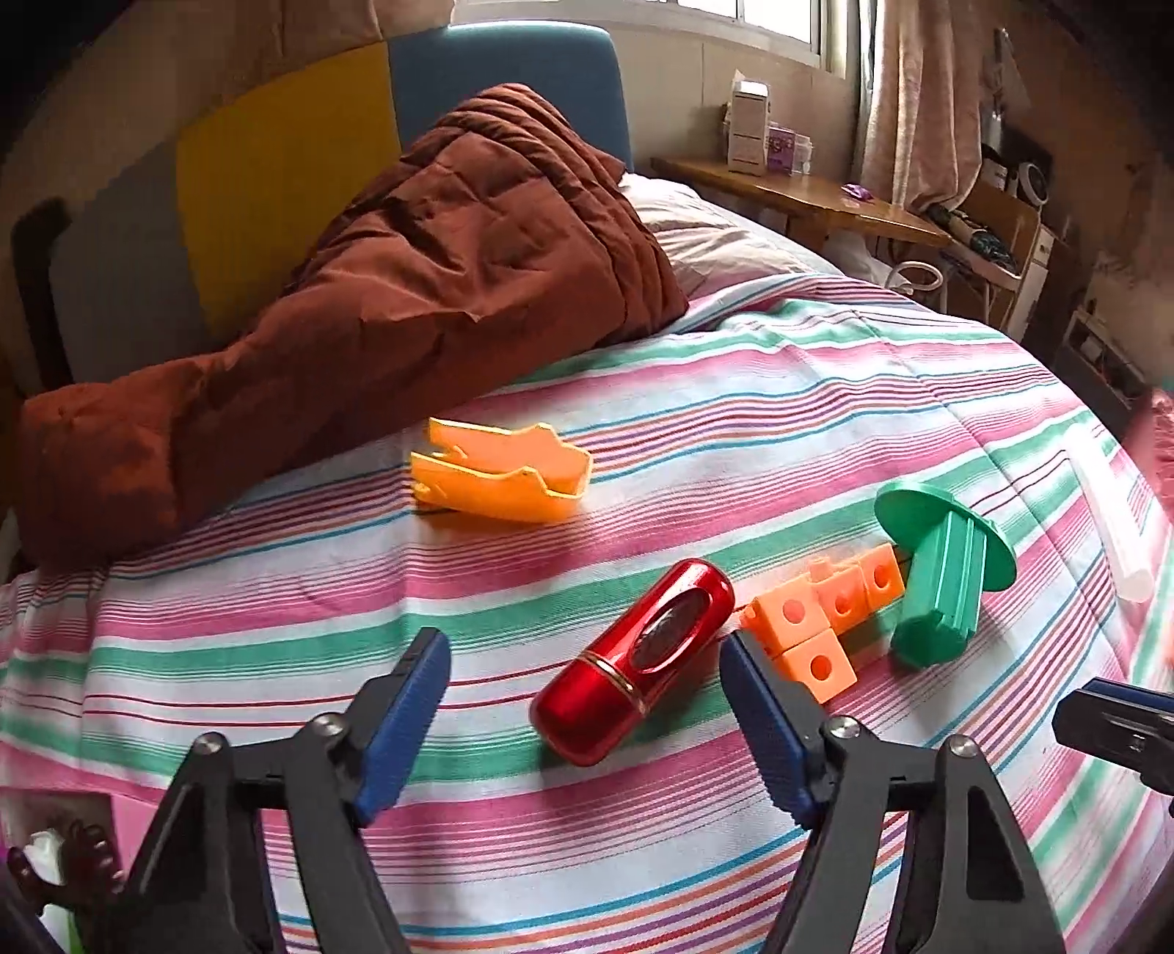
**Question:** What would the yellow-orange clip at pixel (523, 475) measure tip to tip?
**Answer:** About 0.067 m.

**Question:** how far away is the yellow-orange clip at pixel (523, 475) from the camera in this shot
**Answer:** Somewhere near 0.150 m.

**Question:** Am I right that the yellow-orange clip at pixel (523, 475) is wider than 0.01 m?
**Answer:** yes

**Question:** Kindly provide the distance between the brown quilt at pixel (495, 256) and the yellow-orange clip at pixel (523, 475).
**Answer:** Estimated: 0.150 m.

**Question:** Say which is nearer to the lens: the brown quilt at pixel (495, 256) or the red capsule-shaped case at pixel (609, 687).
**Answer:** The red capsule-shaped case is nearer.

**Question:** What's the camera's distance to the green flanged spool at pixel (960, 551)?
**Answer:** Estimated at 0.118 m.

